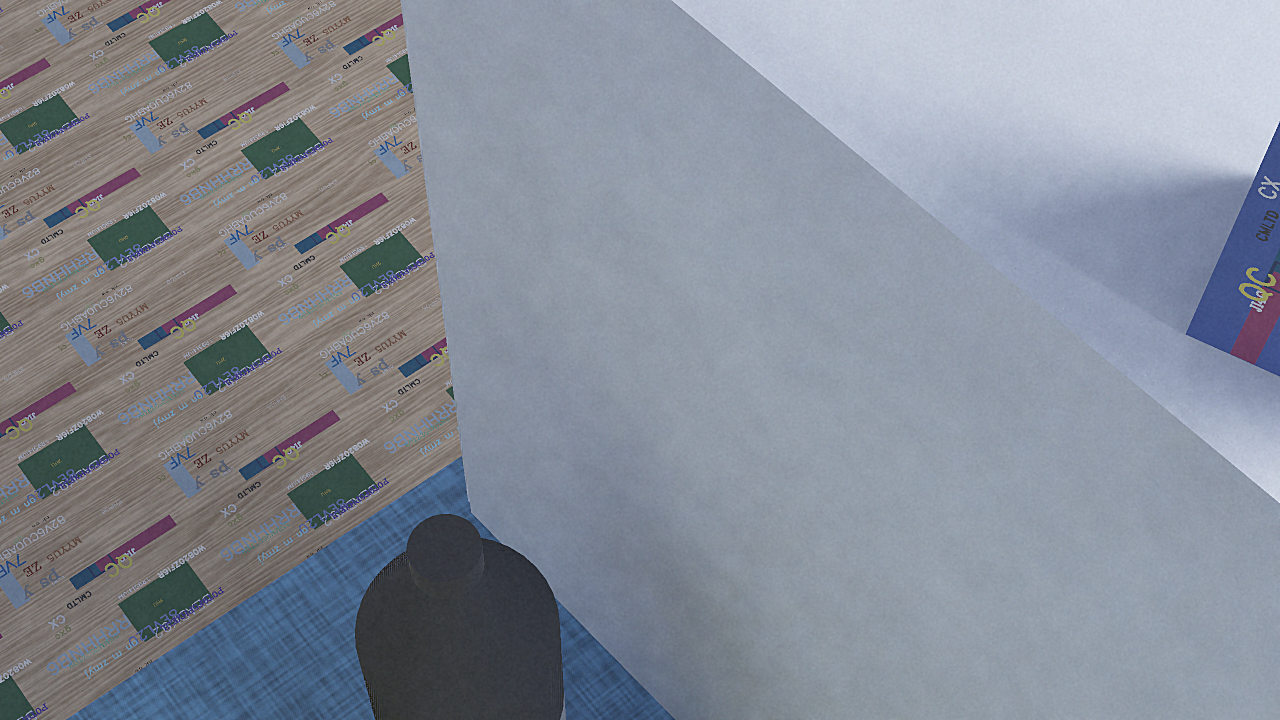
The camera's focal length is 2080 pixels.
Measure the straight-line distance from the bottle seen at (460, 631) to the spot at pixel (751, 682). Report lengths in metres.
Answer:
Approximately 0.19 metres
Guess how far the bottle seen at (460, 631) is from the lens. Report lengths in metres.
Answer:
Approximately 0.84 metres
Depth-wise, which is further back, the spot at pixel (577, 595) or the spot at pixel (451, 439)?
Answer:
The spot at pixel (451, 439)
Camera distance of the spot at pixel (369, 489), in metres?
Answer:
Approximately 2.02 metres
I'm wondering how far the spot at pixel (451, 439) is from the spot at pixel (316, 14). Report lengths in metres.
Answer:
Approximately 0.57 metres
